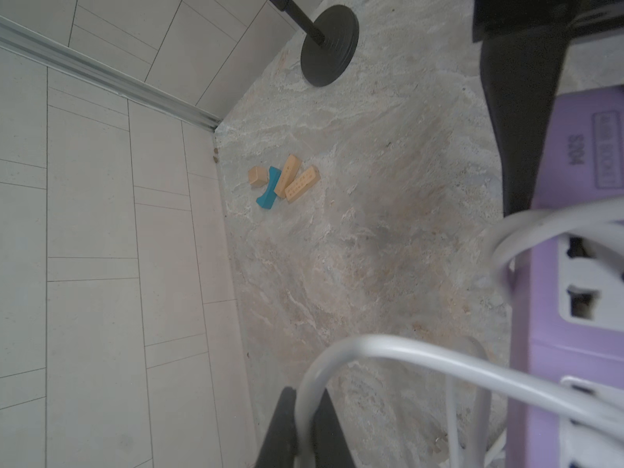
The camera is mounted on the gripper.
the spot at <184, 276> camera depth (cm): 54.9
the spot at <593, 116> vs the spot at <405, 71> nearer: spot at <593, 116>
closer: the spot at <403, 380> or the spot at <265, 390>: spot at <403, 380>
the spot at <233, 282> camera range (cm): 61.9
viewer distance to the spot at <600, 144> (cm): 8.9
